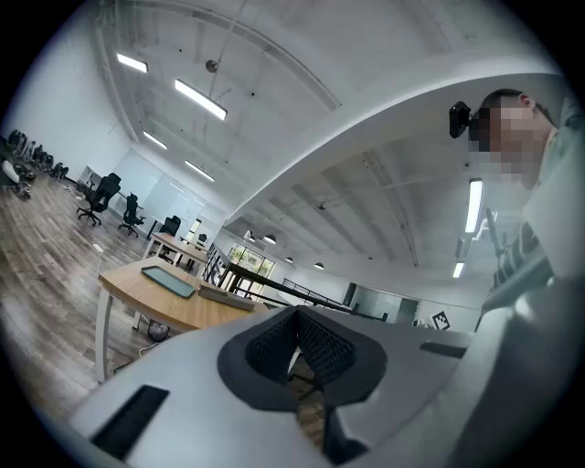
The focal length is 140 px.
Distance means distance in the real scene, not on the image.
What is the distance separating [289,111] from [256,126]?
96.2 centimetres

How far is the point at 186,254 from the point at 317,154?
2234 millimetres

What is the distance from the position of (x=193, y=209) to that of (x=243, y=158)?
2.829 meters

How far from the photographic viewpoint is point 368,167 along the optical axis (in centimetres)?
208.6

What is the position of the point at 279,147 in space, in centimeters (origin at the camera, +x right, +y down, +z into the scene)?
(-36.8, -211.1, 294.2)

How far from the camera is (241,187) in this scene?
17.884 feet

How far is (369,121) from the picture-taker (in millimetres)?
647

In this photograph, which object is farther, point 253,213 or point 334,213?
point 253,213

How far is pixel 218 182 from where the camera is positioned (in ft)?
17.083

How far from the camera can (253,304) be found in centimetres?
102.3

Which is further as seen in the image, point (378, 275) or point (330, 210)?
point (378, 275)

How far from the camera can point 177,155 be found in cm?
405.9

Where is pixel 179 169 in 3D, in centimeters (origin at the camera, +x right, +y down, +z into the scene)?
(-452.8, -262.7, 418.4)

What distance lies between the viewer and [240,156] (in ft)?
12.404

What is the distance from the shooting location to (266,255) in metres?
8.044

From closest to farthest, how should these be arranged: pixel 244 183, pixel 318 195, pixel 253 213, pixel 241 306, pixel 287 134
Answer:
pixel 241 306 < pixel 287 134 < pixel 318 195 < pixel 244 183 < pixel 253 213

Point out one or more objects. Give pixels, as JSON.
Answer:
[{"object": "table", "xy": [154, 297]}]

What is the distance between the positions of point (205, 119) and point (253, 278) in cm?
425.6
